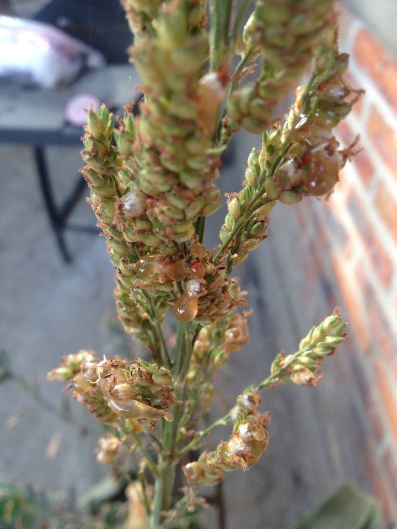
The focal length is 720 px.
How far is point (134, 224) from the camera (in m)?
0.584
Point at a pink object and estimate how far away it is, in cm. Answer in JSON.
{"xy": [80, 108], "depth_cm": 146.9}
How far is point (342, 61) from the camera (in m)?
0.563
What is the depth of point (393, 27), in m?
1.067
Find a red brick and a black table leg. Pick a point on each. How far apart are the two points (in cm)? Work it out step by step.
Red brick: pixel (351, 303), depth: about 129.3 cm
Black table leg: pixel (50, 201), depth: about 191.0 cm
Gap across the image: about 71.1 cm
Depth gap = 191.0 - 129.3 = 61.7 cm
Straight-line distance = sqrt(gap across the image^2 + depth gap^2) = sqrt(71.1^2 + 61.7^2) = 94.1 cm
